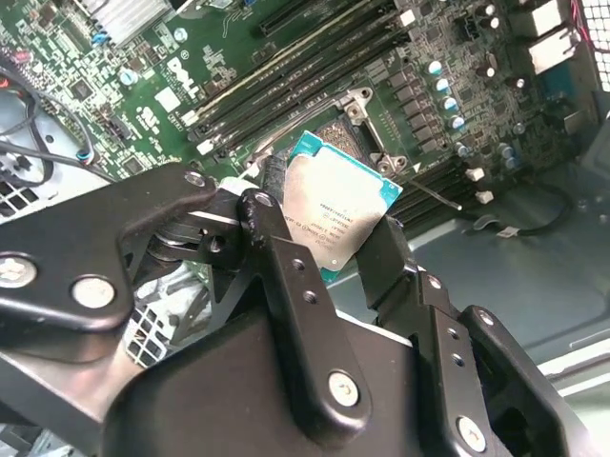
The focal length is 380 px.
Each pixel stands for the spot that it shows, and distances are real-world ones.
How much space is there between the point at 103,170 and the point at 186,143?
0.218 feet

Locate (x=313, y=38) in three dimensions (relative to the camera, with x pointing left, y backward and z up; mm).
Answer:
(-6, -238, 119)

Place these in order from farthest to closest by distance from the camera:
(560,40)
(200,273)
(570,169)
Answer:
1. (200,273)
2. (570,169)
3. (560,40)

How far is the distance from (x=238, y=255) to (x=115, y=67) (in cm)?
20.8

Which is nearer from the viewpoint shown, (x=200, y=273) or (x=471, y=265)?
(x=471, y=265)

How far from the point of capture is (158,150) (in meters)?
0.27

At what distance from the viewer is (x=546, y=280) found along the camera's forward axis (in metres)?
0.21

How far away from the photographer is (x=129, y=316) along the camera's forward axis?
61 mm

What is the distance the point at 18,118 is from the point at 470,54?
31.6 centimetres

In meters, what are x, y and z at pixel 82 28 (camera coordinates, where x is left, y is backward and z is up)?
(0.140, -0.236, 0.126)

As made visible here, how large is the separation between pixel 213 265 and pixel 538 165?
271mm

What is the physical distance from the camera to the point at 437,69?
24.0 centimetres

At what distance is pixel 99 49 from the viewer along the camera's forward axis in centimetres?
24.3

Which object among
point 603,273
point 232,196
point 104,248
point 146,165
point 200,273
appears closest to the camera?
point 104,248

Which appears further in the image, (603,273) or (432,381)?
(603,273)

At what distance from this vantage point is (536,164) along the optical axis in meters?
0.28

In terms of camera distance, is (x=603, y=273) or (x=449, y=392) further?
(x=603, y=273)

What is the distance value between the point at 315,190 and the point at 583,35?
0.625 feet

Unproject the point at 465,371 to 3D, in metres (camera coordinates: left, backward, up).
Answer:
(-0.036, -0.083, -0.032)

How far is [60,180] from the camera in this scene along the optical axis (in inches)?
11.78

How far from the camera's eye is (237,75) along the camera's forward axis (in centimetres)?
25.0

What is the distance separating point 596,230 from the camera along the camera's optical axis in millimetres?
218

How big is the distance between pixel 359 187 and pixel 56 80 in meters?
0.23
